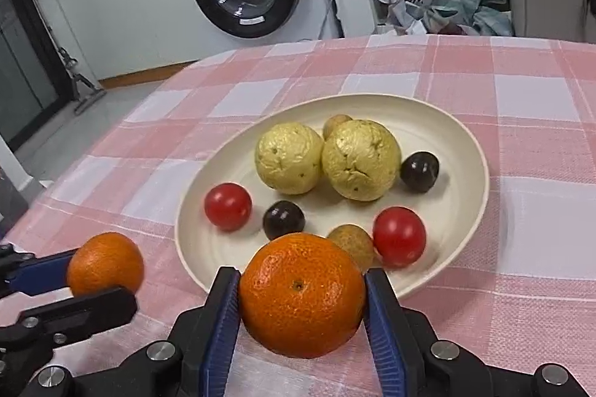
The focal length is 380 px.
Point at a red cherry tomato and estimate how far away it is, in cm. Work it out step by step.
Pixel: (397, 230)
Edges: (386, 209), (413, 263)
Apparent span = √((413 - 386)² + (263 - 209)²) = 60 px
Physical span ≈ 3.0 cm
Distance from the camera = focal length · physical span / apparent span = 380 · 3.0 / 60 = 19.0 cm
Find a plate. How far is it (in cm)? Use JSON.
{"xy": [452, 210], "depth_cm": 20.6}
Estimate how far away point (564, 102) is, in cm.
25.7
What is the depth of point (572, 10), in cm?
70.4
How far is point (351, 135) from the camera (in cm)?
20.9
